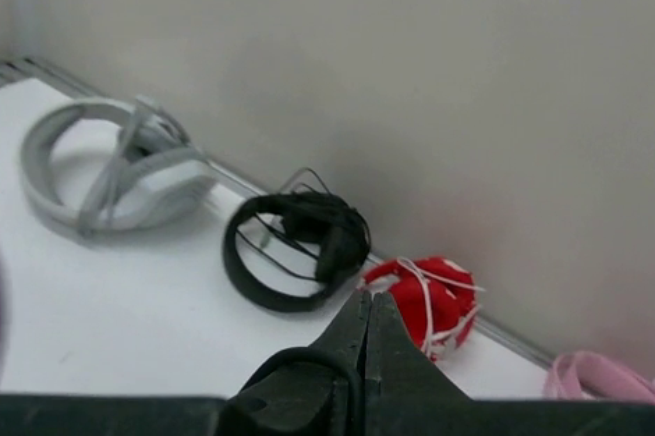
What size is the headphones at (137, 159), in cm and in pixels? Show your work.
True span ~ 18.6 cm
Endpoints: (21, 176), (200, 151)
Span in pixels = sqrt((200 - 21)**2 + (176 - 151)**2) = 181 px
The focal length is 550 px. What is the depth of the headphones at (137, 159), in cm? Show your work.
Distance from the camera = focal length * true span / span in pixels = 550 * 18.6 / 181 = 56.5 cm
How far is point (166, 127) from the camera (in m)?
0.651
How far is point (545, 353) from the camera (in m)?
0.748
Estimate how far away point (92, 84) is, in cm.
83.0
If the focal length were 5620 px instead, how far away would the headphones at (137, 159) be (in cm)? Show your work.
Distance from the camera = focal length * true span / span in pixels = 5620 * 18.6 / 181 = 577.5 cm
